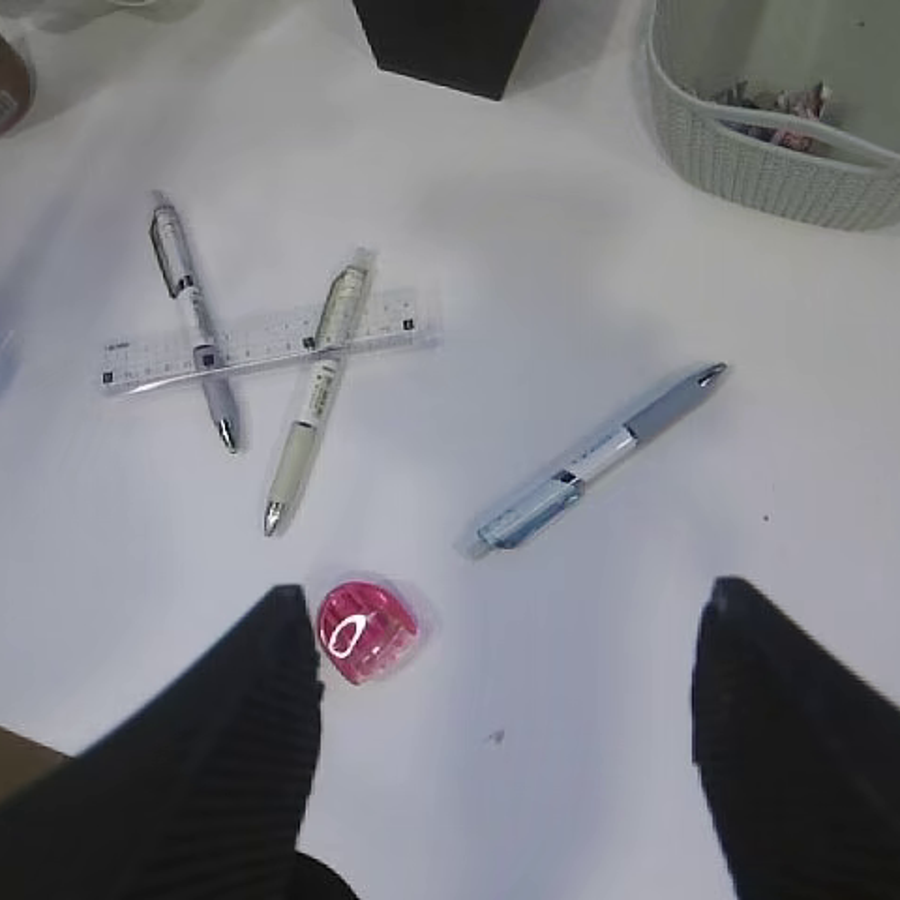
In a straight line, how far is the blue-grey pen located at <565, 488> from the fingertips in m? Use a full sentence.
The distance separating the blue-grey pen located at <565, 488> from the fingertips is 0.296 metres.
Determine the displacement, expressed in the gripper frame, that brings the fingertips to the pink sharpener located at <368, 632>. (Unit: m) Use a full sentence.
In the end effector's own frame, reaching the pink sharpener located at <368, 632> takes a move of 0.053 metres to the left, 0.179 metres down and 0.227 metres forward.
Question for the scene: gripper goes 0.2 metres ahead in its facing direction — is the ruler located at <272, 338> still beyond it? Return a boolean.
True
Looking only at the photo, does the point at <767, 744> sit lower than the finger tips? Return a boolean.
True.
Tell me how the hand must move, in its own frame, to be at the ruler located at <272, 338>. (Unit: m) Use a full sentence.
The hand-frame displacement from the fingertips to the ruler located at <272, 338> is 0.106 metres to the left, 0.081 metres down and 0.333 metres forward.
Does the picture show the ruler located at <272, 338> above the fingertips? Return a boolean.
True.
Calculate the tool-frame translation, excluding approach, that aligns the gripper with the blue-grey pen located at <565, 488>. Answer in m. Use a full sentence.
To center the blue-grey pen located at <565, 488> on the tool axis, the gripper moves 0.035 metres to the right and 0.129 metres down.
